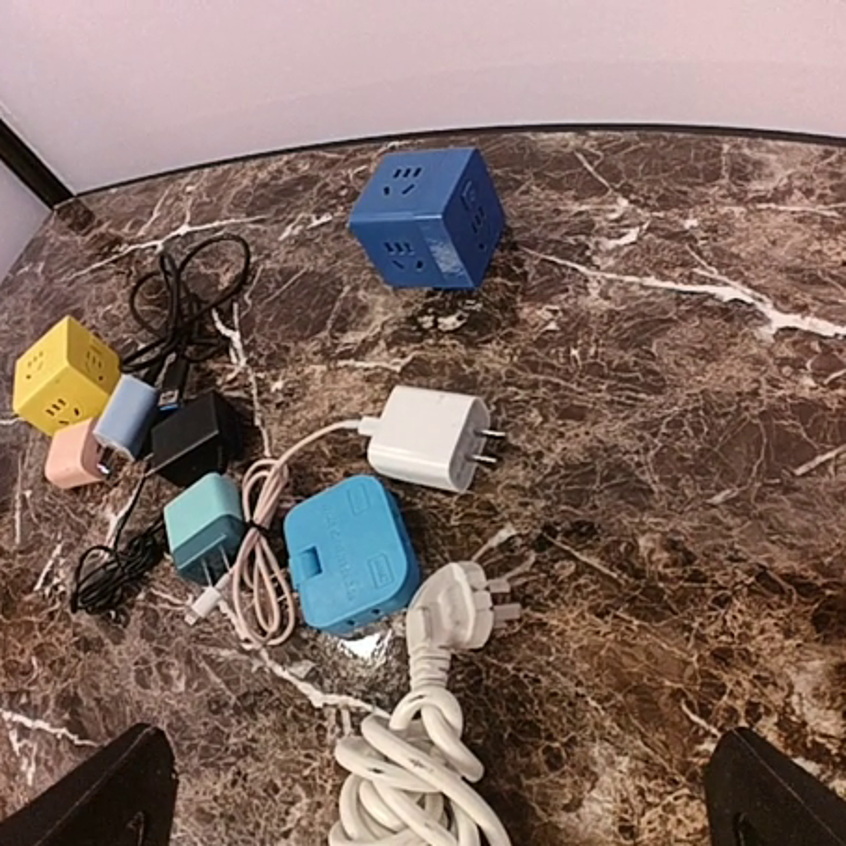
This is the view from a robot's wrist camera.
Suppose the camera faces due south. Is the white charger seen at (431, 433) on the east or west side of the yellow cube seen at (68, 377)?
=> west
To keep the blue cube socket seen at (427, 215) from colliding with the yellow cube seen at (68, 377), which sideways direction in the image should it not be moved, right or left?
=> left
